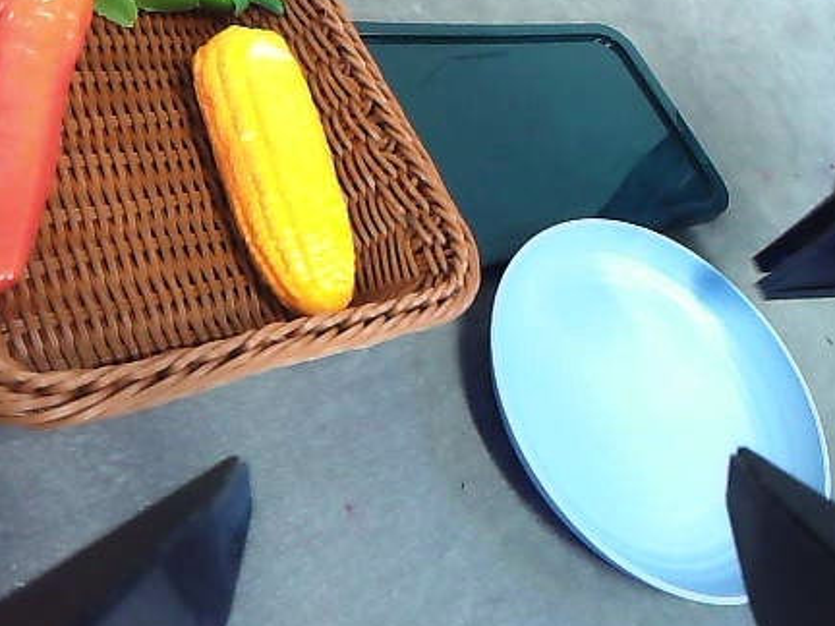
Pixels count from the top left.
**Question:** Which way should you move, and how far in each direction, so you point directly at the red-orange carrot located at (37, 2)? Answer in a sentence.
**Answer:** Centering the claw on the red-orange carrot located at (37, 2) means moving it 0.173 m to the left and 0.047 m up.

**Question:** Are the gripper fingertips closer than 0.1 m to the brown woven wicker basket located at (140, 308)?
**Answer:** no

**Question:** how far in front of the tool tip is the red-orange carrot located at (37, 2), along the approach
Answer in a sentence.
**Answer:** The forward offset of the red-orange carrot located at (37, 2) from the gripper's fingertips along the gripper's pointing direction is 0.242 m.

**Question:** Let me know the depth of the corn located at (265, 128). Tell me briefly.
**Answer:** The corn located at (265, 128) sits 0.350 m from the camera.

**Question:** Is the gripper pointing at the corn located at (265, 128) tightly enough, meaning within 0.051 m?
**Answer:** no

